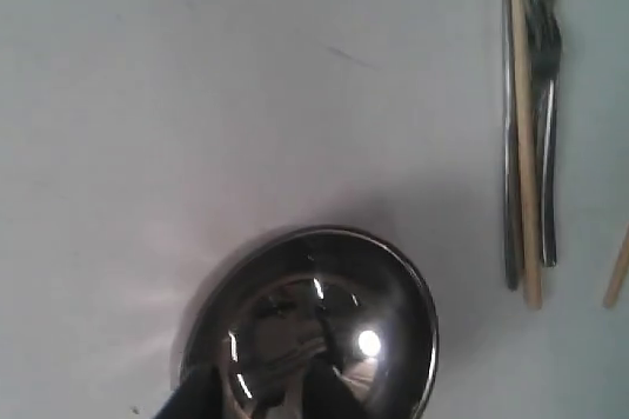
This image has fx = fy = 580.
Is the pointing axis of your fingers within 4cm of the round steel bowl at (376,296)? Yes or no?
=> No
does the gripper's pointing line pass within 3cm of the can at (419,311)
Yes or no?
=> I can't tell, because I don't see any can.
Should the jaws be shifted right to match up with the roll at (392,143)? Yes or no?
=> I can't tell, because I don't see any roll.
